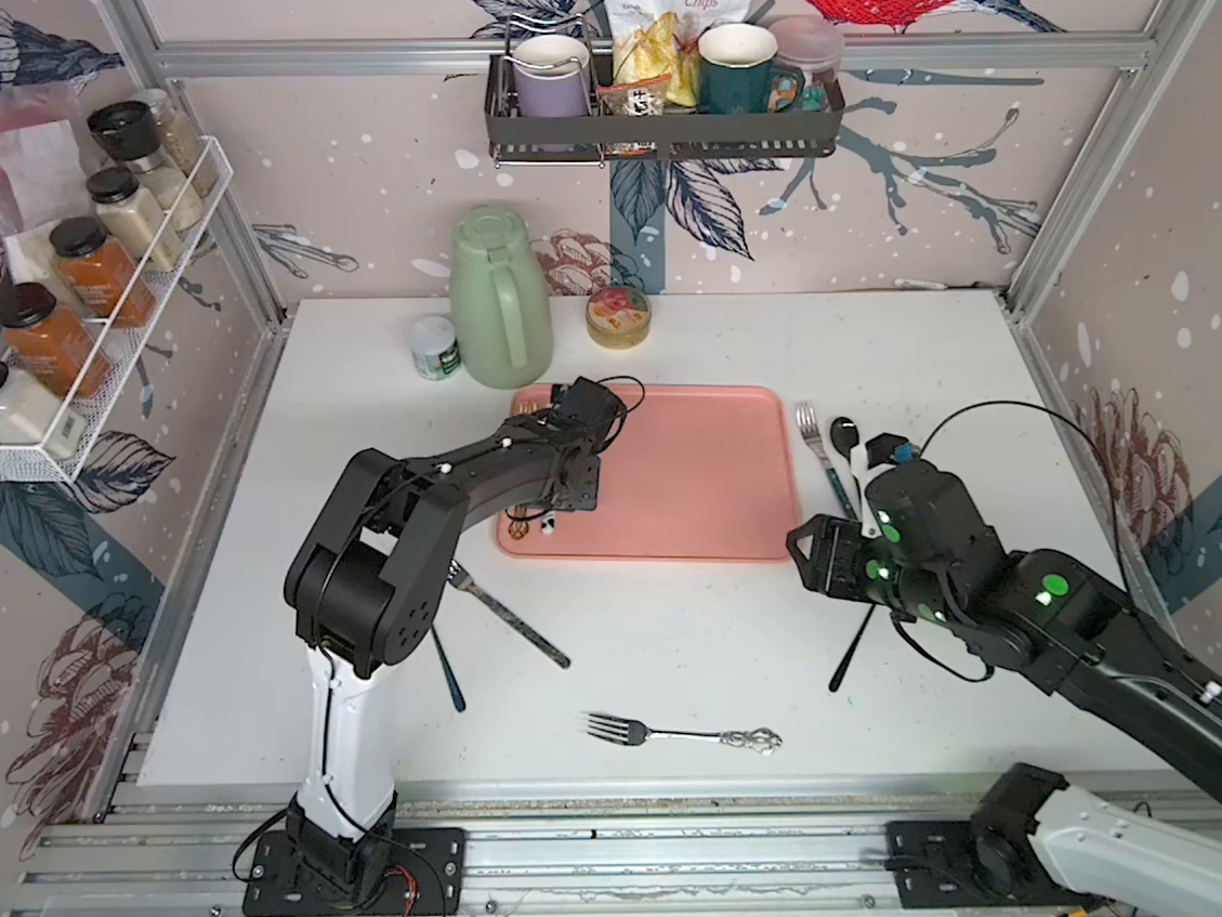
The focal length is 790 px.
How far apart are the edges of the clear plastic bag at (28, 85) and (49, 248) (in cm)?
14.7
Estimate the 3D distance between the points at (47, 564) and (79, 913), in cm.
32.3
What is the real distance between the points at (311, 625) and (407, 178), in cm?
72.7
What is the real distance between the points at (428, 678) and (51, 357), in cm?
48.9
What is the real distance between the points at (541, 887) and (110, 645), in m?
0.544
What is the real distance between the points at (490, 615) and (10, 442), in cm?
49.7
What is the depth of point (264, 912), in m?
0.723
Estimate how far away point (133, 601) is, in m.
0.926
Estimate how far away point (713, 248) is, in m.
1.240
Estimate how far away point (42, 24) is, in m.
0.783
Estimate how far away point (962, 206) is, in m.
1.188
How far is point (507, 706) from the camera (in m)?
0.848
